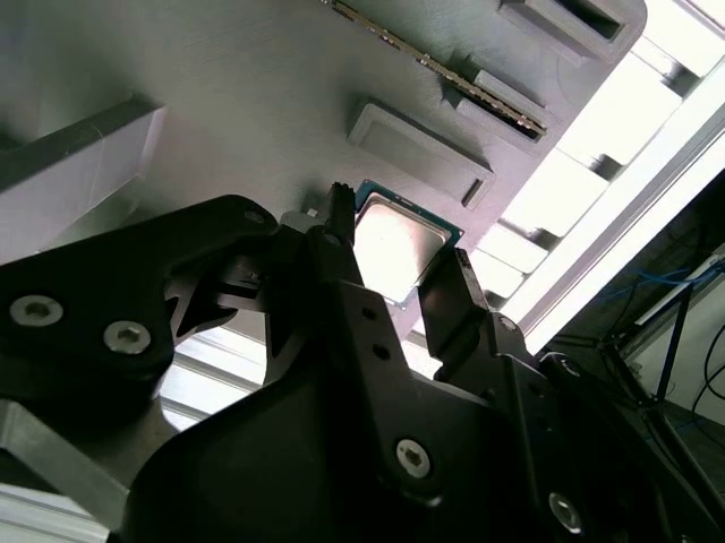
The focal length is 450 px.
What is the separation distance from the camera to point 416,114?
17.3 cm

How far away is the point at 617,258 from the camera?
0.695 ft

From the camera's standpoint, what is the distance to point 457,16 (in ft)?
0.51

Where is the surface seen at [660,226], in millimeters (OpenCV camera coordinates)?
(137, -19, 203)

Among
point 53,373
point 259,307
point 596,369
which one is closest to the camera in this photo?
point 53,373

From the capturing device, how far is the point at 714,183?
100.8 centimetres

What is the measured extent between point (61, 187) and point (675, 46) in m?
0.21

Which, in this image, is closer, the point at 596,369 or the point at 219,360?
the point at 219,360

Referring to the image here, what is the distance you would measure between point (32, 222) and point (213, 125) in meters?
0.08

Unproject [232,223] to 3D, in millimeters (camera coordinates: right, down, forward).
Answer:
(-30, -11, 104)

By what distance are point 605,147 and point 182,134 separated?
17.4 centimetres

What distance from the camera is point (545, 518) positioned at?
0.211 feet

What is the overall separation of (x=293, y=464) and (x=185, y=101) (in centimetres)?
15.5

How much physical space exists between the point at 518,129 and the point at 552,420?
10.4 centimetres

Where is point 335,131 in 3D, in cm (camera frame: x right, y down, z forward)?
(-1.0, -5.4, 17.7)

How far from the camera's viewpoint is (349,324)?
3.28 inches

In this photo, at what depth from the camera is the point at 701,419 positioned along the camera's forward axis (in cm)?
132.2

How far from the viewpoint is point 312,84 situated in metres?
0.17

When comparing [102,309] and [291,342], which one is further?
[291,342]

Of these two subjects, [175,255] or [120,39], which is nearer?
[175,255]

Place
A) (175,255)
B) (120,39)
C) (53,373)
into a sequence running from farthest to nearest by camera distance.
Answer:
(120,39), (175,255), (53,373)

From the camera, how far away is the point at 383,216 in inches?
5.80

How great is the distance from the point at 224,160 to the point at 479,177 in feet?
0.34
